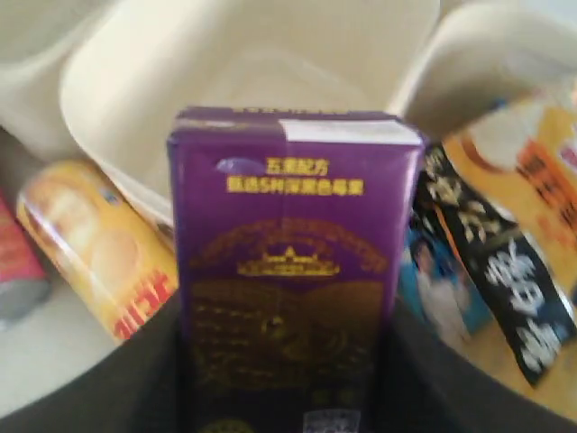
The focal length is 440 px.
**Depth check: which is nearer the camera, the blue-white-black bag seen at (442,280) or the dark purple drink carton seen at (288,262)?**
the dark purple drink carton

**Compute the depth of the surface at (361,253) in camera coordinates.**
8.3 cm

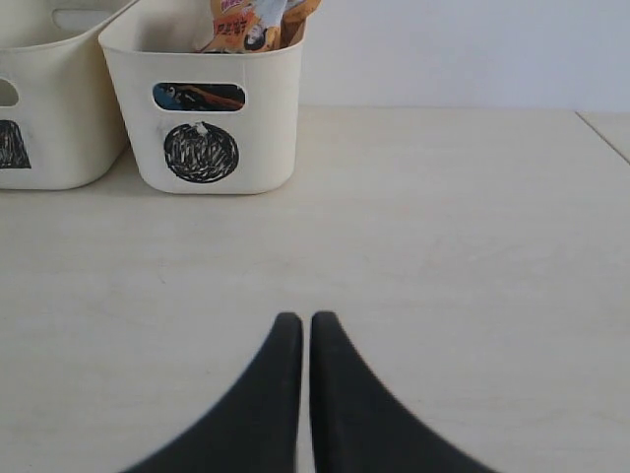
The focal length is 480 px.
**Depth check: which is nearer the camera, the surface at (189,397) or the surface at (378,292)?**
the surface at (189,397)

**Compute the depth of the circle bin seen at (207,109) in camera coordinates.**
42.8 cm

